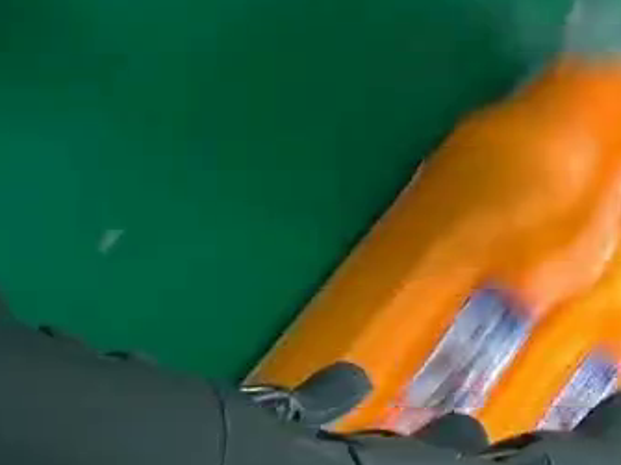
1. Is pixel [549, 215] nearer than 18 cm to the camera or not?
no
2. Tell me the distance between the camera and pixel [447, 23]. Measure in cm. No need to be exact.
Looks like 28 cm.
3. How far from pixel [36, 204] is pixel [549, 215] (cm)? No need to be exact.
About 16 cm.
